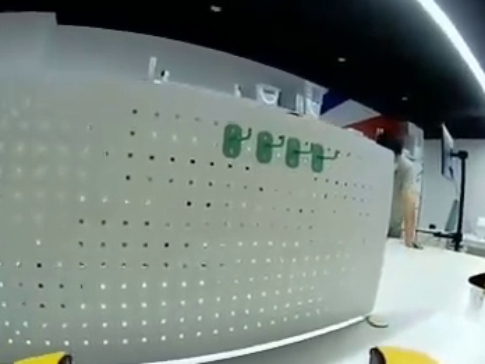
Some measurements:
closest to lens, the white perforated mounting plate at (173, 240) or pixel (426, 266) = The white perforated mounting plate at (173, 240).
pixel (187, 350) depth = 35.8 centimetres.
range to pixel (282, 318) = 44.1 centimetres.
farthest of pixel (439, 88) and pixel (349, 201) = Pixel (439, 88).
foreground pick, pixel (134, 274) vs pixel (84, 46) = Pixel (134, 274).
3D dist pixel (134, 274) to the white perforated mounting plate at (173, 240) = 6.3 centimetres.
